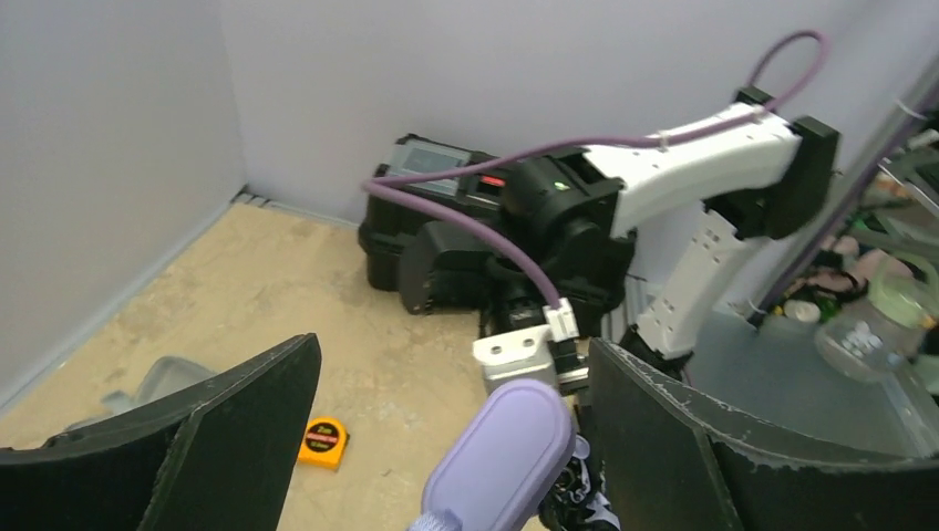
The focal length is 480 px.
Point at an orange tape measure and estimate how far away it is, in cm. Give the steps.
Pixel: (321, 437)
Endpoints: (317, 466), (330, 418)
Span in pixels = √((330 - 317)² + (466 - 418)²) = 50 px
Physical span ≈ 5.7 cm
Distance from the camera = focal length × physical span / span in pixels = 480 × 5.7 / 50 = 54.7 cm
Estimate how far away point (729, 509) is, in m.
0.066
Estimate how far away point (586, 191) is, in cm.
33.9
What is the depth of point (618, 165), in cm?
36.5
